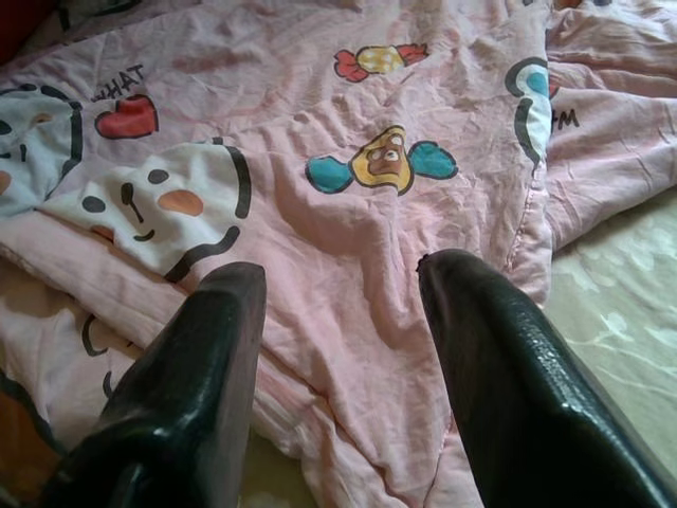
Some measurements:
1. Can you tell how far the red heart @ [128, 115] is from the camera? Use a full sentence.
The z-distance from the camera to the red heart @ [128, 115] is 45.9 centimeters.
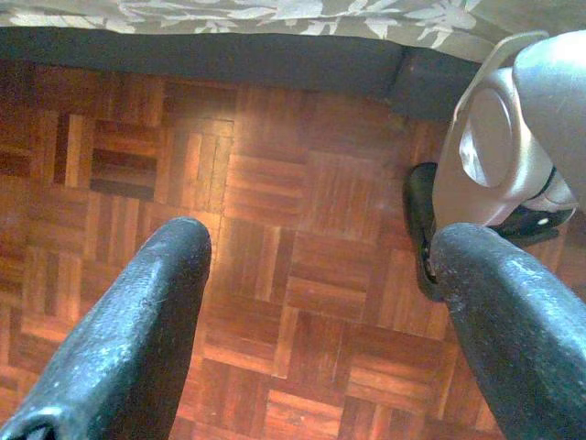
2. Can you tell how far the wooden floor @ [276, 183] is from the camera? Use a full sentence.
The z-distance from the camera to the wooden floor @ [276, 183] is 62.0 centimeters.
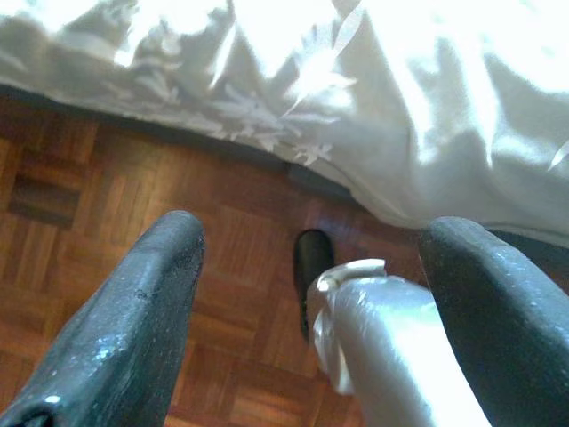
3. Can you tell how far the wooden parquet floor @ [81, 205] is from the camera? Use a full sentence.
The z-distance from the camera to the wooden parquet floor @ [81, 205] is 68.3 centimeters.
